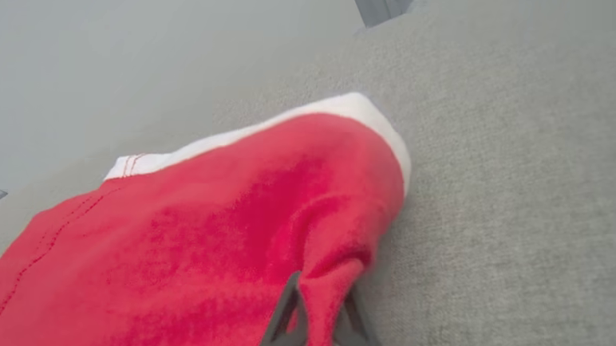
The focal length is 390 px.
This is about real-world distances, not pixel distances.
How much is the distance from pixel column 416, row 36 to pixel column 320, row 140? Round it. About 0.15 m.
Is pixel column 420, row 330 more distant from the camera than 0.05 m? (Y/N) Y
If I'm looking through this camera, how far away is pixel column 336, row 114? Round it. Approximately 0.13 m.
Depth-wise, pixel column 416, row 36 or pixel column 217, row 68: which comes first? Pixel column 416, row 36.
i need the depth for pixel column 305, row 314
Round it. Estimated at 0.08 m.
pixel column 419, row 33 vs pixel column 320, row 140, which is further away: Pixel column 419, row 33 is the farther one.
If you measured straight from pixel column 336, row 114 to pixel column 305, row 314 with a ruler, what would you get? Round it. Best guess: 0.07 m.
